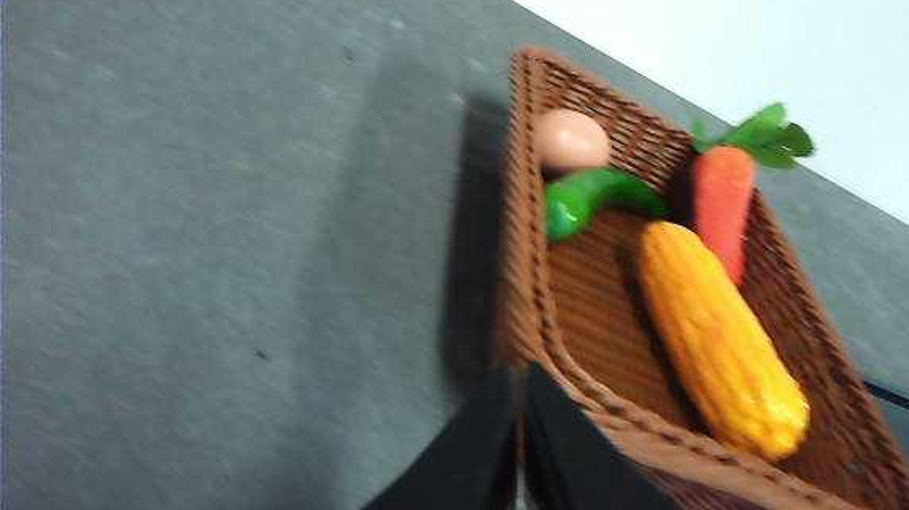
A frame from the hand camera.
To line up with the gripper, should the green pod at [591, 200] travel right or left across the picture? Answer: left
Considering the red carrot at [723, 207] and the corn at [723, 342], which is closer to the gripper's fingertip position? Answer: corn
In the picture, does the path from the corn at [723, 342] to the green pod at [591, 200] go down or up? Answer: up
